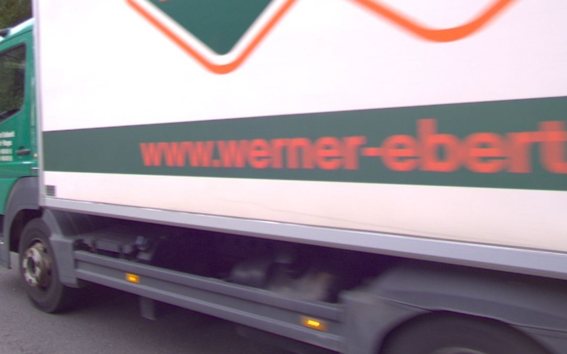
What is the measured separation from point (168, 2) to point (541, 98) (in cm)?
193

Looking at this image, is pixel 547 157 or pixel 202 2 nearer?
pixel 547 157

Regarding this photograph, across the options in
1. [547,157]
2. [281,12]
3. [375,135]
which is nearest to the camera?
[547,157]

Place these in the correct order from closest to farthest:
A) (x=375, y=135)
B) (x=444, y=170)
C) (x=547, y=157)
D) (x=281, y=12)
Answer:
(x=547, y=157) → (x=444, y=170) → (x=375, y=135) → (x=281, y=12)

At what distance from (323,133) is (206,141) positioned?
2.24 feet

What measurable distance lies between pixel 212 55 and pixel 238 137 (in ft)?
1.39

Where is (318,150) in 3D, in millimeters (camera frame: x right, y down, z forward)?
(147, -110, 2178)

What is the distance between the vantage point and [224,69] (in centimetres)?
242

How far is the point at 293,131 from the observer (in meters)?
2.26

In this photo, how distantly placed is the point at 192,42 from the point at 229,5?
31 centimetres

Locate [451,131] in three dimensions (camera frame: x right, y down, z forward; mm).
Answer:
(608, -164, 1898)

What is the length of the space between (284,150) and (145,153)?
1.07 metres

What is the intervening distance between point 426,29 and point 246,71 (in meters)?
0.91

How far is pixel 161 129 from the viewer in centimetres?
281

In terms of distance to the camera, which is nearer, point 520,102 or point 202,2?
point 520,102

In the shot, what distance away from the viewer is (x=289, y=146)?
2.35 meters

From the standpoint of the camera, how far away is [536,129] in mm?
1721

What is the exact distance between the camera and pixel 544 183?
171 cm

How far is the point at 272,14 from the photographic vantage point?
2.34 metres

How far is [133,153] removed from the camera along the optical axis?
9.92 ft

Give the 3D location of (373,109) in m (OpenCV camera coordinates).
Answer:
(0.36, -0.26, 2.05)

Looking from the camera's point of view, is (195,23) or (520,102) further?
(195,23)

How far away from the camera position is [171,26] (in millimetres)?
2743
